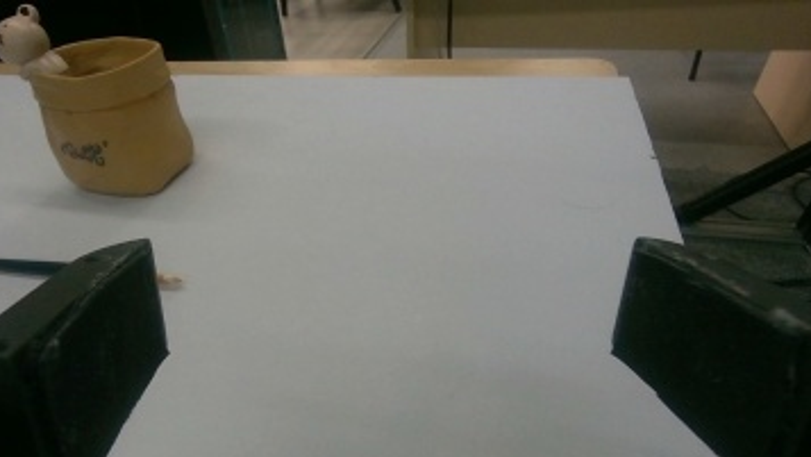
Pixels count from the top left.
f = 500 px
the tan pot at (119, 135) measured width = 8.0 cm
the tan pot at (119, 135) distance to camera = 28.3 cm
